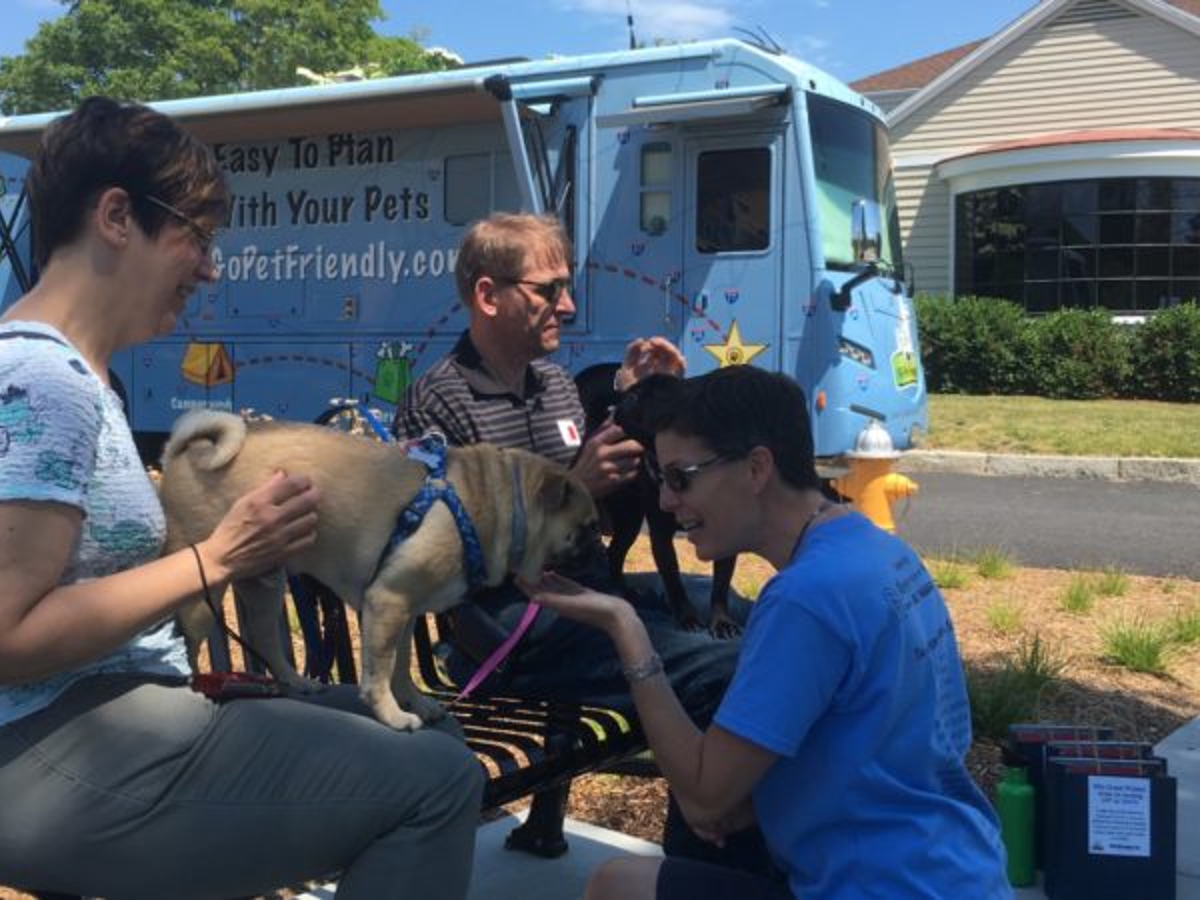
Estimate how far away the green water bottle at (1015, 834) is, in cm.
340.0
